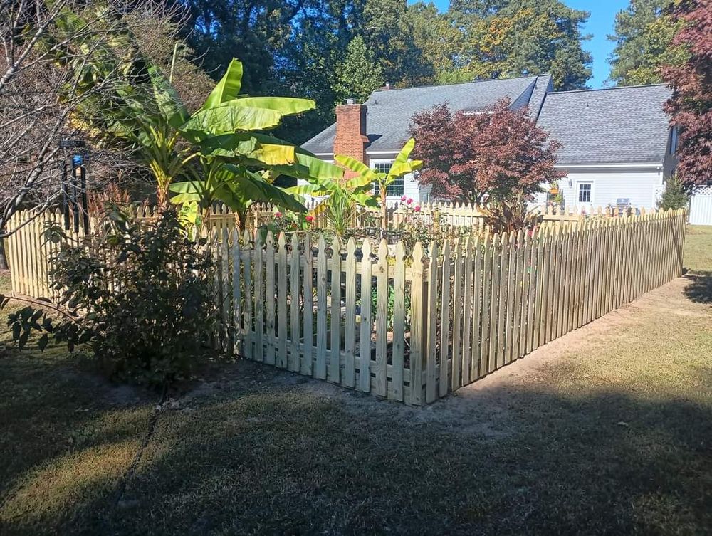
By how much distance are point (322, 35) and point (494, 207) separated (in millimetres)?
33300

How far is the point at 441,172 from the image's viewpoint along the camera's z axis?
21.2 meters

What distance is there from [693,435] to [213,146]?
6677 millimetres

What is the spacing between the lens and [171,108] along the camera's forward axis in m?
8.48

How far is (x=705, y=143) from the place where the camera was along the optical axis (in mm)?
7762

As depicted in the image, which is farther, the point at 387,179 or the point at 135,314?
the point at 387,179

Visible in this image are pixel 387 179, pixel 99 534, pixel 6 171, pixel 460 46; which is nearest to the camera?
pixel 99 534

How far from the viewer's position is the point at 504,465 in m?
3.88

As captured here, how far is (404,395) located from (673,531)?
2.18m

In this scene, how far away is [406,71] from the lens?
163ft

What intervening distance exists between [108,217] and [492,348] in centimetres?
375

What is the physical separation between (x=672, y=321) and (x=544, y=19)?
171 feet

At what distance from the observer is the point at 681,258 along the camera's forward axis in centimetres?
1230

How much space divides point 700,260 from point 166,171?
41.5 ft

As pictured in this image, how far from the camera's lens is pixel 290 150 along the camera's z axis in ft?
29.8

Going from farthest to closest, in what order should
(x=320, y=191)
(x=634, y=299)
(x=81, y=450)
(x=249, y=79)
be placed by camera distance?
(x=249, y=79), (x=320, y=191), (x=634, y=299), (x=81, y=450)

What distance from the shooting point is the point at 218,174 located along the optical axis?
946 cm

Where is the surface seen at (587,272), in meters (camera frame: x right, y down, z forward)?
(2.93, 0.06, 7.63)

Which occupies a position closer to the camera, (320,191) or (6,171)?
(6,171)

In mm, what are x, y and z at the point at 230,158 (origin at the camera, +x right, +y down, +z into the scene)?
(-1851, -1615, 8891)

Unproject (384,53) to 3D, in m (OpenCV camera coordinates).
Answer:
(2.18, -16.66, 46.75)

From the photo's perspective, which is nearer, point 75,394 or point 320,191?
point 75,394

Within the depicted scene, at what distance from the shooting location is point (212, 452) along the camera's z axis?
4.01m
